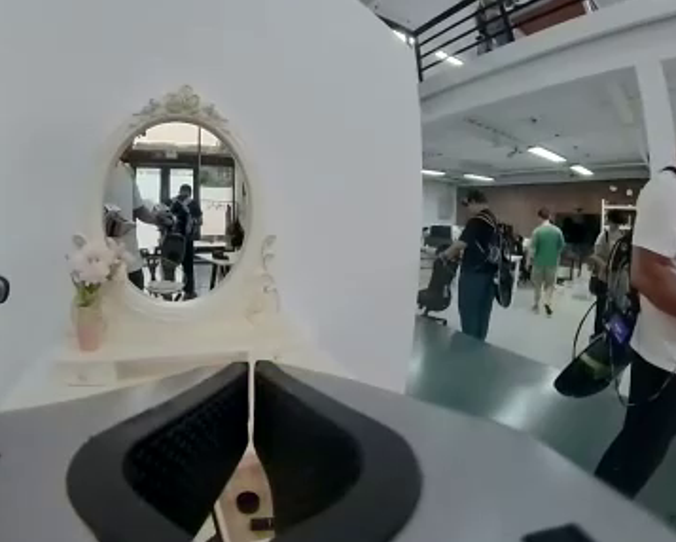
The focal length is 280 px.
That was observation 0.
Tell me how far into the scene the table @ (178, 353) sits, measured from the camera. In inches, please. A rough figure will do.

I'd estimate 28 inches.

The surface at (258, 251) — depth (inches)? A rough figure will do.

Depth: 34 inches.

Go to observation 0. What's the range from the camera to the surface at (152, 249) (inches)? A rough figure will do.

I'd estimate 28 inches.

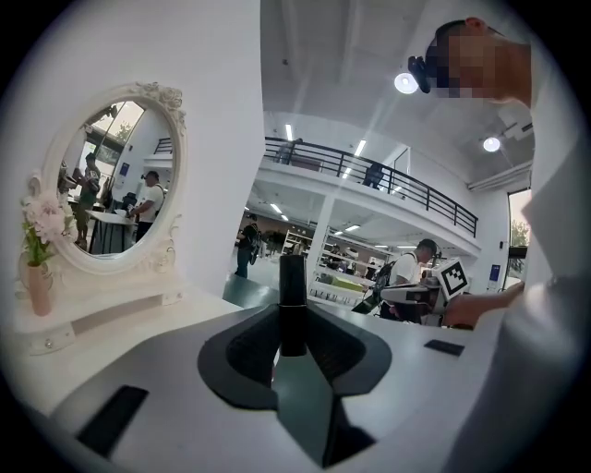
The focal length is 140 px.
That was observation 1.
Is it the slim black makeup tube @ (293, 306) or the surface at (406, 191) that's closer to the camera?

the slim black makeup tube @ (293, 306)

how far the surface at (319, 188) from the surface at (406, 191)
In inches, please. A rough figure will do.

They're about 97 inches apart.

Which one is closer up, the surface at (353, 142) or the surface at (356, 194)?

The surface at (356, 194) is closer.

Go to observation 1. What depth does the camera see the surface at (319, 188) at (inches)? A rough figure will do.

The camera is 117 inches from the surface at (319, 188).

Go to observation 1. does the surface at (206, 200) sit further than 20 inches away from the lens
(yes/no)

yes

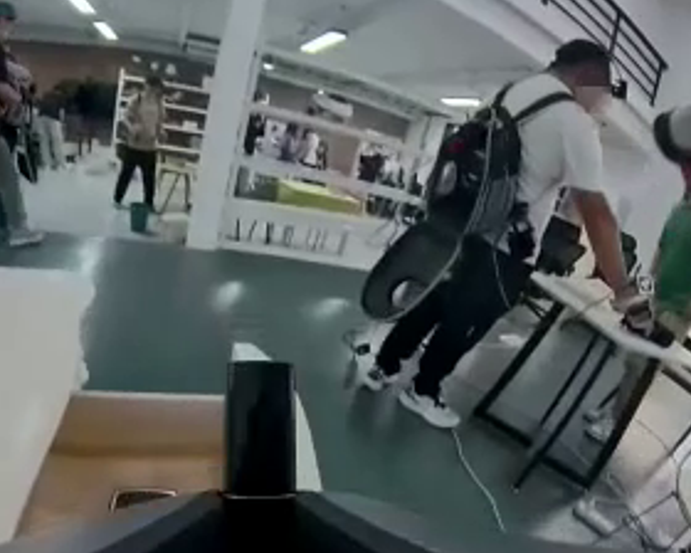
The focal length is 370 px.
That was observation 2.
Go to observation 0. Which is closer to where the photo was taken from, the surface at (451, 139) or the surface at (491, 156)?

That would be the surface at (451, 139).

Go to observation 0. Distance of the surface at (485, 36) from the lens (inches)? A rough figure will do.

The camera is 98 inches from the surface at (485, 36).

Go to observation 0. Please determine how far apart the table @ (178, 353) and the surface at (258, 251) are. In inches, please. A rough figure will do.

~15 inches

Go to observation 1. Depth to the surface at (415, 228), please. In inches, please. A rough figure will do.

Roughly 116 inches.

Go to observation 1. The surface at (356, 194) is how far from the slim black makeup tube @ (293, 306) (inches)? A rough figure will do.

roughly 129 inches

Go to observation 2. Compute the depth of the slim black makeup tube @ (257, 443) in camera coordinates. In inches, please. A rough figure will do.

About 4 inches from the camera.

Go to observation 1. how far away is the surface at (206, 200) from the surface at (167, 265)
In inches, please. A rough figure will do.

I get 16 inches.

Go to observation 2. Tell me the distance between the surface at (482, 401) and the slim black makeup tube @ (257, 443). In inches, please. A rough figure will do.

I get 76 inches.

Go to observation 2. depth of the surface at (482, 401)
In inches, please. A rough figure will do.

The depth is 71 inches.

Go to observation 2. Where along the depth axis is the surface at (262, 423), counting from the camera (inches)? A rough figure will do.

It's about 4 inches away.

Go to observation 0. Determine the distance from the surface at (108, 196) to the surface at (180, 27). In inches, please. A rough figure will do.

That's roughly 23 inches.

